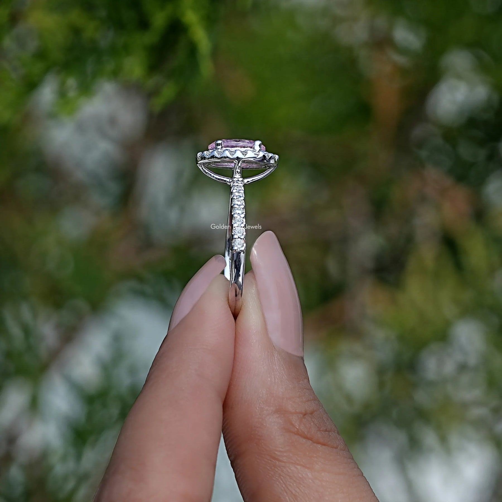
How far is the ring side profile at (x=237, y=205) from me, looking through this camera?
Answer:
11.3 centimetres
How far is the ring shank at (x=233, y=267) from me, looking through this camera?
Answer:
11.0 centimetres
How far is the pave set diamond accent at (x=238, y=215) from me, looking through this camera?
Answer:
11.2 centimetres
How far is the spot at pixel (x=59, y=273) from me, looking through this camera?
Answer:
14.7 centimetres
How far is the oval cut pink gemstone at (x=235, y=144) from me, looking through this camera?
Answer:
11.2 centimetres
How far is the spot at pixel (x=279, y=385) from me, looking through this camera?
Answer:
10.5 centimetres
